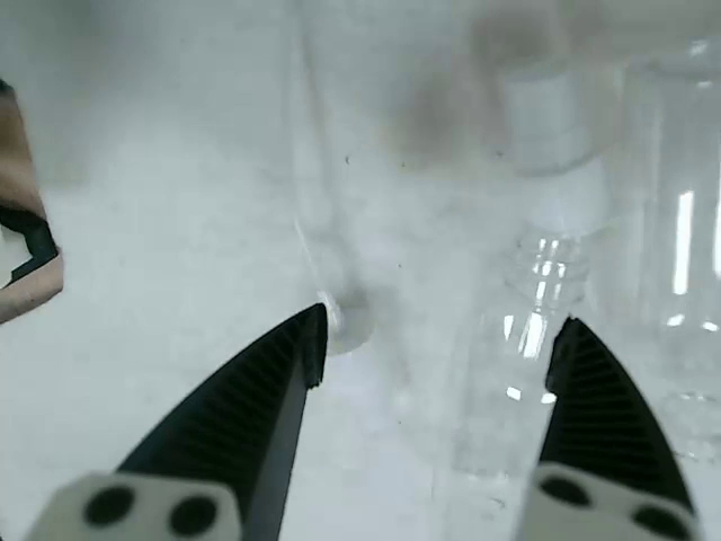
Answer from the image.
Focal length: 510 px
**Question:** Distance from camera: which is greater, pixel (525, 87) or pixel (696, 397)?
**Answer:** Pixel (696, 397) is further away.

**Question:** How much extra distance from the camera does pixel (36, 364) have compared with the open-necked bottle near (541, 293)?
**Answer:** Roughly 0.039 metres farther from the camera.

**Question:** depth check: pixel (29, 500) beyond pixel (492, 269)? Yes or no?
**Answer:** yes

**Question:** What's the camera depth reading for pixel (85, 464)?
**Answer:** That's 0.225 metres.

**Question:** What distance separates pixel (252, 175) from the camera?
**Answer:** It's roughly 0.162 metres from the lens.

